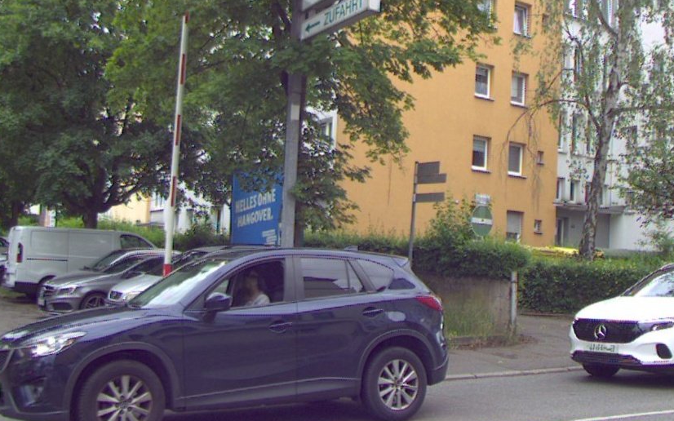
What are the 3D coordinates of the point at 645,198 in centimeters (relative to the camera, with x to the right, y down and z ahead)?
(1053, -37, 2787)

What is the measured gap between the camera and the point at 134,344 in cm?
660

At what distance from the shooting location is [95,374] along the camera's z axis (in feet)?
21.6

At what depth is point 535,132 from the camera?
33.3 meters

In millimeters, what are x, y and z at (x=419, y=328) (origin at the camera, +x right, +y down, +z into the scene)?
(818, 1132, 8004)

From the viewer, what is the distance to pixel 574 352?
432 inches

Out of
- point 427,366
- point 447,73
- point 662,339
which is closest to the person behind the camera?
point 427,366

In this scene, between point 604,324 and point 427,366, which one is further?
point 604,324

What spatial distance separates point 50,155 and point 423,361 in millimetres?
13504

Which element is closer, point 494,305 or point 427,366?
point 427,366

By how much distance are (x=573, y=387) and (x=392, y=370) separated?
3235 millimetres

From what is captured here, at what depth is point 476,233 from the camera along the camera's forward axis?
15693 millimetres

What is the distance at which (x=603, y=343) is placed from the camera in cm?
1055

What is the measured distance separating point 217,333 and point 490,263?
8582 mm

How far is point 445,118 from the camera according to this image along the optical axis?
30807 mm

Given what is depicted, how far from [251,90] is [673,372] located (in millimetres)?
7512

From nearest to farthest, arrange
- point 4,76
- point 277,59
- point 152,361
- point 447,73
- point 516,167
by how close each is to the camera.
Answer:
1. point 152,361
2. point 277,59
3. point 4,76
4. point 447,73
5. point 516,167

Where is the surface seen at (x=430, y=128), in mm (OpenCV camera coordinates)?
(3479, -2939, 30281)

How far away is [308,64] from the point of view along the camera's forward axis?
1292 centimetres

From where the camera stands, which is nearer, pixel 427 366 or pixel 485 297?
pixel 427 366

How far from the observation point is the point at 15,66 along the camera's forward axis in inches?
832

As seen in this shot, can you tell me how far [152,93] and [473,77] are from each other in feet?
59.4

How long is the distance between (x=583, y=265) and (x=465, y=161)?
13199mm
